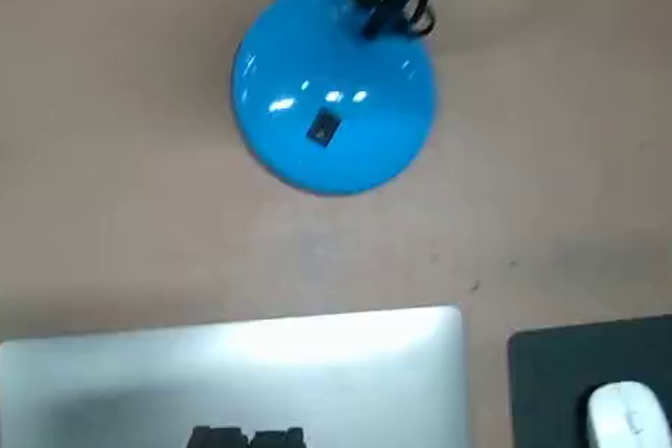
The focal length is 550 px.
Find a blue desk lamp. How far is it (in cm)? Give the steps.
Location: (333, 93)
Endpoints: (242, 43), (432, 72)
Apparent span = √((432 − 242)² + (72 − 43)²) = 192 px
True span ≈ 13.0 cm
Distance from the camera = focal length × true span ÷ apparent span = 550 × 13.0 ÷ 192 = 37.2 cm
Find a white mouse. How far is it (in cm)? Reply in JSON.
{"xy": [631, 447], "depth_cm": 39.0}
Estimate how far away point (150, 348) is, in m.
0.353
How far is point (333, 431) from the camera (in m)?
0.374
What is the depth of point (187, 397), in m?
0.357
